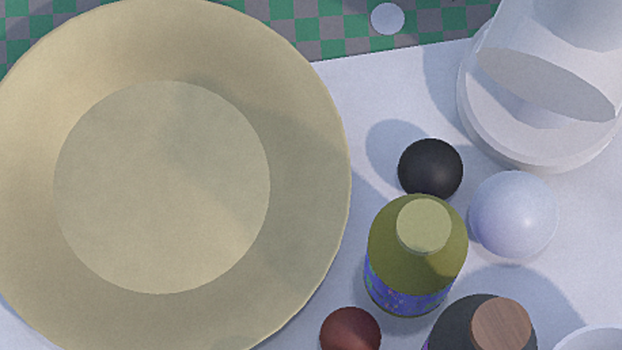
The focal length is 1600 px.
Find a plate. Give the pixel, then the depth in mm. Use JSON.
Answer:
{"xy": [159, 183], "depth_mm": 1068}

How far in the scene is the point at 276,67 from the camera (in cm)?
107.1

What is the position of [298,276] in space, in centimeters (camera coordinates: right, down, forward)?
(-0.8, 6.6, 104.0)

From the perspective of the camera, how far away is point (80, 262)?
1057mm

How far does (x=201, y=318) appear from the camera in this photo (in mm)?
1042

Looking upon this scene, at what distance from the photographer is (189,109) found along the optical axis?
3.540 feet

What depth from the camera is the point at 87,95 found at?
3.541ft

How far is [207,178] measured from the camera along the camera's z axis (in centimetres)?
106.9

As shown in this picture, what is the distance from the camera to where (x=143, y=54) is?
108.2cm

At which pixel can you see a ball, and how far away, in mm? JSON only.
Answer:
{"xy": [349, 337], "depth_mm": 1010}

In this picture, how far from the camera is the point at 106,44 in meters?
1.078
